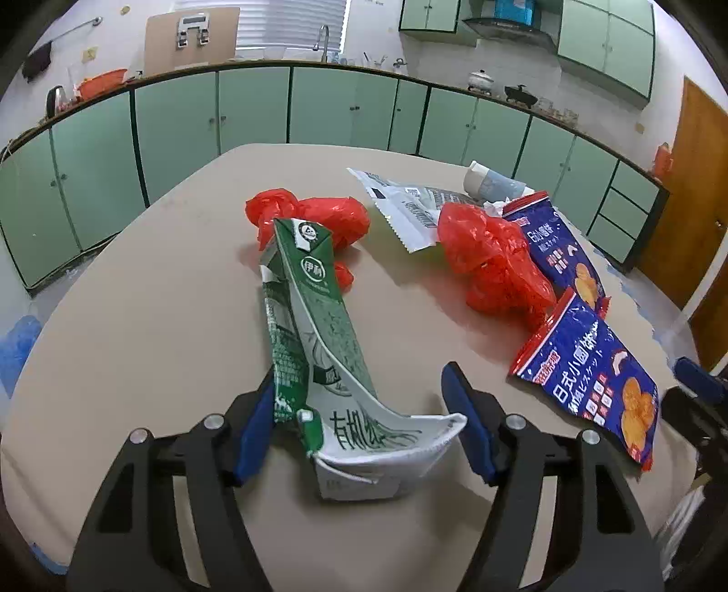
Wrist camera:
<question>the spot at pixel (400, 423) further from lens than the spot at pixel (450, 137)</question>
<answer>no</answer>
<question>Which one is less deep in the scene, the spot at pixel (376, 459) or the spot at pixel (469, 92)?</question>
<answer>the spot at pixel (376, 459)</answer>
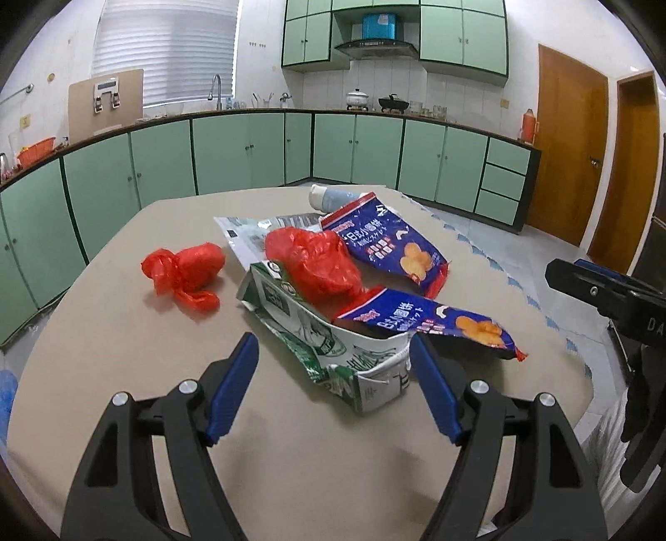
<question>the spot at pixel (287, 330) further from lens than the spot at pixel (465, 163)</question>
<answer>no</answer>
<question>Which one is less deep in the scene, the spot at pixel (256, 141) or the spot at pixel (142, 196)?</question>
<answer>the spot at pixel (142, 196)</answer>
